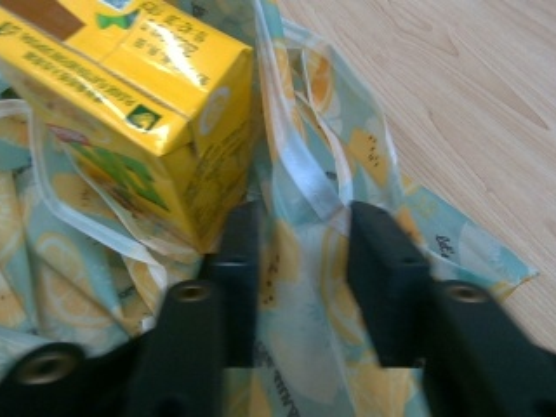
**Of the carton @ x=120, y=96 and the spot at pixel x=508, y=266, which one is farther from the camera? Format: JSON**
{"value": "spot at pixel x=508, y=266"}

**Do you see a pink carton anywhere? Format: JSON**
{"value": false}

